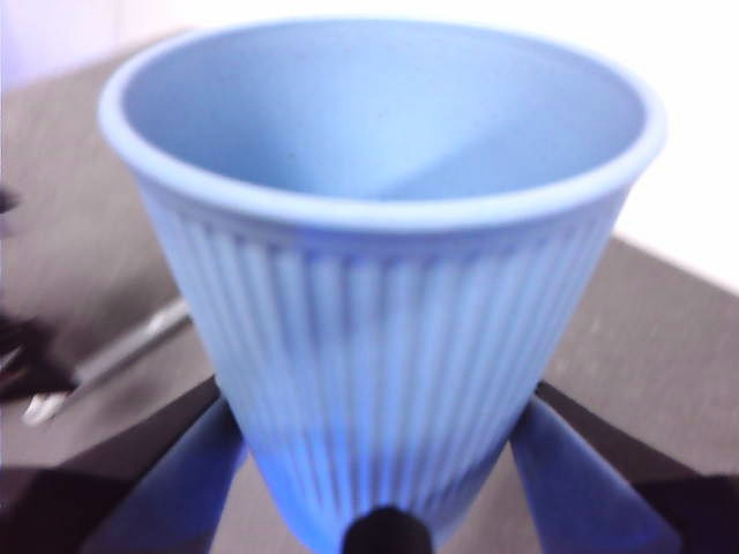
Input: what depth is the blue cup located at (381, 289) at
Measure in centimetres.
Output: Around 5.5 cm.
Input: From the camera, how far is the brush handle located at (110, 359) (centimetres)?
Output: 48.0 cm.
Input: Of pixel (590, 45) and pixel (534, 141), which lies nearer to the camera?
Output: Should be pixel (534, 141).
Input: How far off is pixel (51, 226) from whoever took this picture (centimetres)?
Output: Somewhere near 58.1 cm.
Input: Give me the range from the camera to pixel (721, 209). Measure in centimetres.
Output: Roughly 63.7 cm from the viewpoint.
